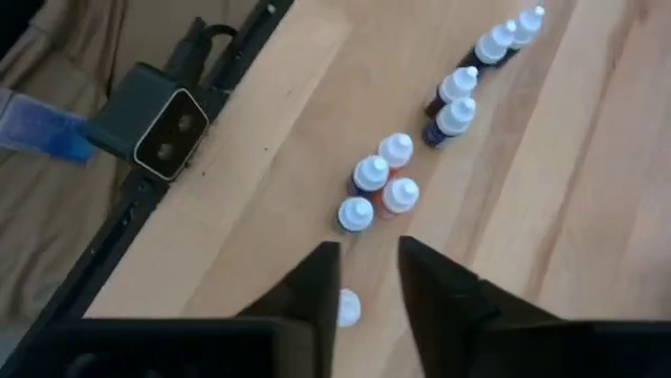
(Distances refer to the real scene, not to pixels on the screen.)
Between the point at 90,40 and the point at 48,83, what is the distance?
73 millimetres

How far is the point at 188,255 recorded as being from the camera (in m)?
0.192

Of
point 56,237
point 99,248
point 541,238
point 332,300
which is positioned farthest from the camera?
point 56,237

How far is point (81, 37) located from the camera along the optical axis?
41.2 cm

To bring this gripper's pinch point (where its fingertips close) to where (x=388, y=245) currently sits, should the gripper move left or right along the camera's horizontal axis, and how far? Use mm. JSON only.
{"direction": "right", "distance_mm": 21}

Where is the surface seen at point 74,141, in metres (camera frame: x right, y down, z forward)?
(-0.323, -0.061, 0.414)

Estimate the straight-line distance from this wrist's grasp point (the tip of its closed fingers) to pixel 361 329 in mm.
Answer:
106

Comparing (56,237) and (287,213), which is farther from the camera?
(56,237)

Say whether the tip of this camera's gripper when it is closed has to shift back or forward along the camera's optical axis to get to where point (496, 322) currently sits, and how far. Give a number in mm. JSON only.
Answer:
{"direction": "back", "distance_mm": 55}

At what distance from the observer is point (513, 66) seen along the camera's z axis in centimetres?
24.3

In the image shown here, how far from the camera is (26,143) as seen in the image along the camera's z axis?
1.302 feet

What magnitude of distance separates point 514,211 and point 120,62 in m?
0.468

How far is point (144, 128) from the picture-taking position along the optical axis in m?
0.152

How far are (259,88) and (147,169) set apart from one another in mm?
87

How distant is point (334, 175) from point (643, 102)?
0.785ft

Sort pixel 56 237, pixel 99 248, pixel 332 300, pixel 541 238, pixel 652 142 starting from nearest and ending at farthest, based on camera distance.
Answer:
1. pixel 332 300
2. pixel 99 248
3. pixel 541 238
4. pixel 652 142
5. pixel 56 237

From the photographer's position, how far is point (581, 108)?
24.3 centimetres

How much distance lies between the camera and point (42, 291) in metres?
0.370

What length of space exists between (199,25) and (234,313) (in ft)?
0.521

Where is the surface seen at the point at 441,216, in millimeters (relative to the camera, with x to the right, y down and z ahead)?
(66, 16, 214)

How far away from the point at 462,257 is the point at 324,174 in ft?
0.329

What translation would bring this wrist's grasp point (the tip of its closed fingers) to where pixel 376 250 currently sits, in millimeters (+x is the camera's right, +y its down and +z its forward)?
(14, 17, 96)

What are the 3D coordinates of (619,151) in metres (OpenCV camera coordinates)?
(0.201, -0.028, 0.239)

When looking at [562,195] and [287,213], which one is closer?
[287,213]

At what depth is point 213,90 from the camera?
0.213m

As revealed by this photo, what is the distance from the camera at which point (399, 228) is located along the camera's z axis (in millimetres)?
209

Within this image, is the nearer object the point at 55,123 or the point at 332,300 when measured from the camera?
the point at 332,300
